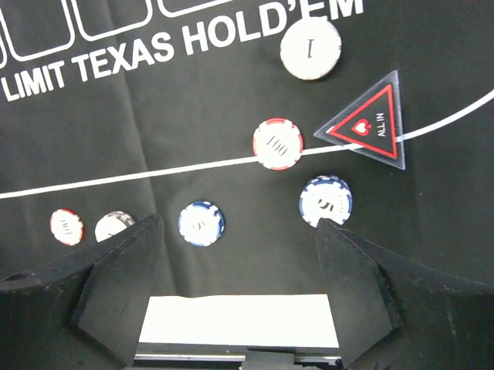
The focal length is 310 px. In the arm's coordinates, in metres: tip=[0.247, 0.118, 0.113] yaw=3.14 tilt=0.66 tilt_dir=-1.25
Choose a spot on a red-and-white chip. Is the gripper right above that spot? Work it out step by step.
Red-and-white chip: pixel (279, 142)
Spot straight below the gripper: (273, 173)
Gap right in the picture ≈ 0.004 m
Gap up in the picture ≈ 0.027 m
Picture right, in the arm's axes = (cos(yaw), sin(yaw)) = (cos(3.14), sin(3.14)) = (-1.000, 0.002)
Picture up, in the arm's axes = (-sin(yaw), cos(yaw)) = (-0.002, -1.000)
Move = gap right × picture right + gap up × picture up = 0.004 × (-1.000, 0.002) + 0.027 × (-0.002, -1.000) = (-0.004, -0.027) m
Target = tip + move = (0.247, 0.118) + (-0.004, -0.027) = (0.243, 0.091) m
Distance to move = √((-0.004)² + (-0.027)²) = 0.027 m
Lined up (within 0.02 m)? 0.027 ≥ 0.02, so no
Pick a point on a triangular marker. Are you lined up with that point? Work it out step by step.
Triangular marker: pixel (369, 123)
Spot straight below the gripper: (273, 173)
Gap right in the picture ≈ 0.071 m
Gap up in the picture ≈ 0.043 m
Picture right, in the arm's axes = (cos(yaw), sin(yaw)) = (cos(3.14), sin(3.14)) = (-1.000, 0.002)
Picture up, in the arm's axes = (-sin(yaw), cos(yaw)) = (-0.002, -1.000)
Move = gap right × picture right + gap up × picture up = 0.071 × (-1.000, 0.002) + 0.043 × (-0.002, -1.000) = (-0.071, -0.043) m
Target = tip + move = (0.247, 0.118) + (-0.071, -0.043) = (0.176, 0.075) m
Distance to move = √((-0.071)² + (-0.043)²) = 0.083 m
Lined up (within 0.02 m)? 0.083 ≥ 0.02, so no
